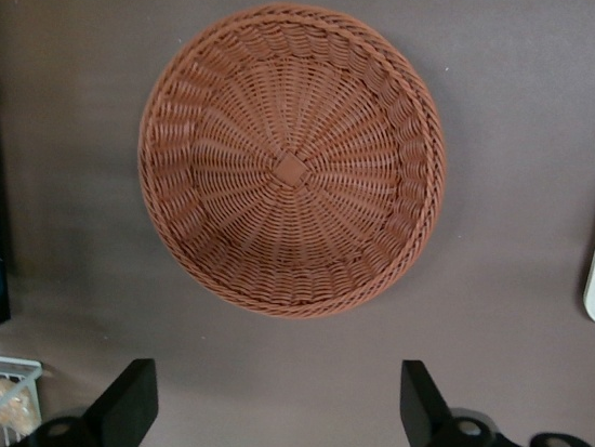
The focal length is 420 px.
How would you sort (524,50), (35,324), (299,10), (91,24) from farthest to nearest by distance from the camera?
1. (35,324)
2. (91,24)
3. (524,50)
4. (299,10)

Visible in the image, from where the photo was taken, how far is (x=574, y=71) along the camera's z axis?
37.8 centimetres

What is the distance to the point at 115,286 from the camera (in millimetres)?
531

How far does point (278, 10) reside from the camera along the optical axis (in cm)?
35.8

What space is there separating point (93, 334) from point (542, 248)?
0.55m

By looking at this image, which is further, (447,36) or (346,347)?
(346,347)

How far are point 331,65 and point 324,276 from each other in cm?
21.3

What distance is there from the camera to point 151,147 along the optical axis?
417 mm

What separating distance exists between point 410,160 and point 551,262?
19.1cm

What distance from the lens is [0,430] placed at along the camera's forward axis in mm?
600

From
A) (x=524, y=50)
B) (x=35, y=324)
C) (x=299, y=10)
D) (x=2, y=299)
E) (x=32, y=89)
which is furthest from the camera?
(x=35, y=324)

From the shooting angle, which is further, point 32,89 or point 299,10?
point 32,89

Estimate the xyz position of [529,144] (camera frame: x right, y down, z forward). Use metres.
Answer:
(0.226, -0.077, 0.401)

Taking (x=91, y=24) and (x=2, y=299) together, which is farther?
(x=2, y=299)

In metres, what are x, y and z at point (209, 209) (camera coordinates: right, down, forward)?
(-0.097, -0.015, 0.466)

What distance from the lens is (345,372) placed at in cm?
50.6

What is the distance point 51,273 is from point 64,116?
201 millimetres

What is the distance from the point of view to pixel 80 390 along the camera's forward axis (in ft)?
1.93

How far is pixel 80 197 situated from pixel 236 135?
0.21 meters

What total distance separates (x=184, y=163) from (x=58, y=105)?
0.17 metres

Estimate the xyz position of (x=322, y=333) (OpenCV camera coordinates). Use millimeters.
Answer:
(31, 132, 497)

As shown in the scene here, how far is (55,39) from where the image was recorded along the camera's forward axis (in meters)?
0.46

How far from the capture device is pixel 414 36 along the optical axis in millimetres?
394
